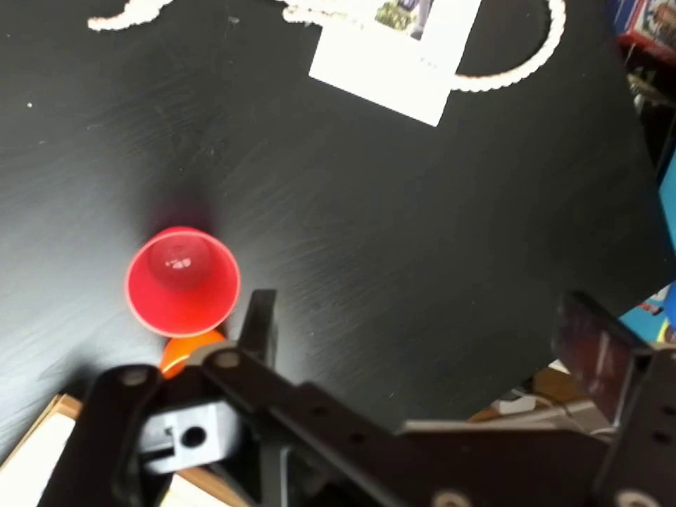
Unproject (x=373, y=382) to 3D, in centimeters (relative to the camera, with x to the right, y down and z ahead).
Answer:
(3.5, 12.8, 51.7)

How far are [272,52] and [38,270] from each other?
0.836ft

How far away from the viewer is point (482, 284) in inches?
20.95

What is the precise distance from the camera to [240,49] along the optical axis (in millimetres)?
411

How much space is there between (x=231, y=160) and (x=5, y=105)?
167mm

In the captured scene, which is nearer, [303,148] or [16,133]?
[16,133]

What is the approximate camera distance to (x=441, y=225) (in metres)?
0.503

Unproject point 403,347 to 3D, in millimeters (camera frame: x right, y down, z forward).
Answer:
(65, 94, 519)

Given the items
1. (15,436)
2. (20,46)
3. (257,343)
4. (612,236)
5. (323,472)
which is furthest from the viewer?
(612,236)

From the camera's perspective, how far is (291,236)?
458mm

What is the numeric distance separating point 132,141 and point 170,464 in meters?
0.345

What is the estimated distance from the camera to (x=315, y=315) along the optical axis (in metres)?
0.482

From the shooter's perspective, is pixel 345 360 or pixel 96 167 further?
pixel 345 360

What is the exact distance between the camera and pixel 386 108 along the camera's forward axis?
46.0 centimetres

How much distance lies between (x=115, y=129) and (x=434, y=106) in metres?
0.274

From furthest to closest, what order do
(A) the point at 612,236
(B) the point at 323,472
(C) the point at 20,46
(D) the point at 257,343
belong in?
(A) the point at 612,236 → (C) the point at 20,46 → (D) the point at 257,343 → (B) the point at 323,472

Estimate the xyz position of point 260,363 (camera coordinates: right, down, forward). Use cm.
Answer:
(-1.7, 2.4, 11.3)

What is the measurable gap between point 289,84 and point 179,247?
16.4 centimetres

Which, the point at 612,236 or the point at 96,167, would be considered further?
the point at 612,236

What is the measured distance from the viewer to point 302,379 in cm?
49.2

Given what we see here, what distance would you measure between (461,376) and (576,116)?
0.288 m

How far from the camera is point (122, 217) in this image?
1.343 ft

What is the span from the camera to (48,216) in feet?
1.285
